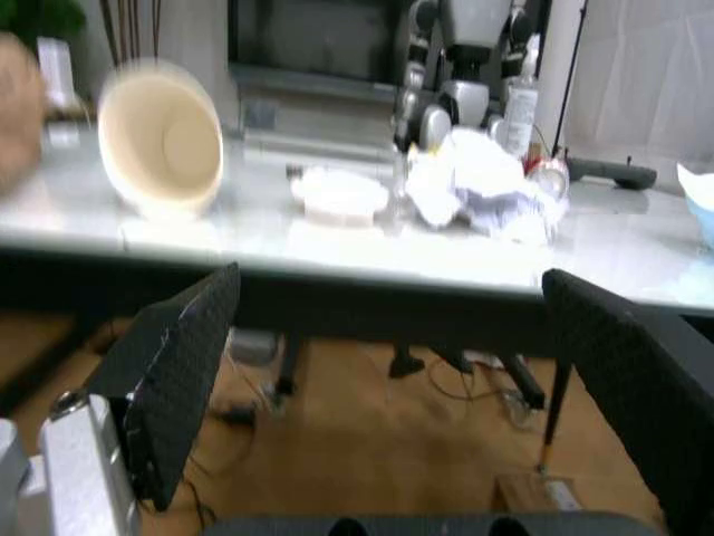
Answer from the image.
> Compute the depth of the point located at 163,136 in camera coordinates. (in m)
About 0.305 m.
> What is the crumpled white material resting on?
The white tabletop
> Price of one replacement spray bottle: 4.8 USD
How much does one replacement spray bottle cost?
4.8 USD
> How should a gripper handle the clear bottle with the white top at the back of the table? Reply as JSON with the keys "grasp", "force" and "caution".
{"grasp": "close around the sides of the bottle body", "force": "gentle to moderate", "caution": "keep it upright and avoid pressing the top"}
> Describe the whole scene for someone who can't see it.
A pair of dark gripper fingers frames a white table holding a cream-coloured round container, a small white object, crumpled white material and a clear bottle. Behind the table are parts of a grey and white robot and a dark screen-like panel. Below the tabletop, cables and dark legs can be seen over a brown floor.
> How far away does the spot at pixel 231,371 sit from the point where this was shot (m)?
About 1.541 m.
